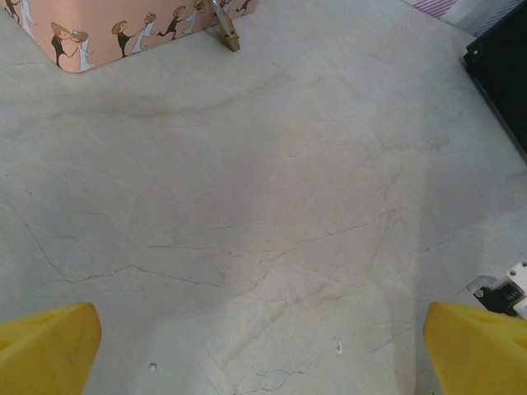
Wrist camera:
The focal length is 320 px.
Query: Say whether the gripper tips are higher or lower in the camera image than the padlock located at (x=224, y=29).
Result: In the camera image, the gripper tips appear lower than the padlock located at (x=224, y=29).
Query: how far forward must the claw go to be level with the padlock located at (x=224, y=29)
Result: Close to 27.2cm.
